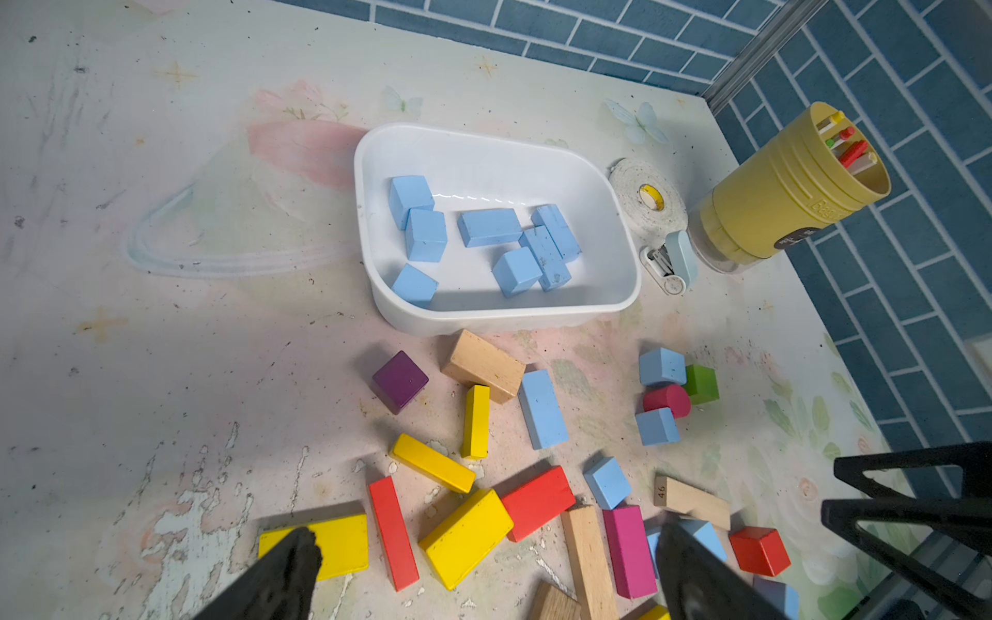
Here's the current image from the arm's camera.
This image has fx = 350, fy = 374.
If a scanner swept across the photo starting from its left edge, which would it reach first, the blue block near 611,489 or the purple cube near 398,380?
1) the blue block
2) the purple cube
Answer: 2)
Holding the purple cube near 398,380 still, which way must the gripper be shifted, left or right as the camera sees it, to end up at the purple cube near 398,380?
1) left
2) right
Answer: 1)
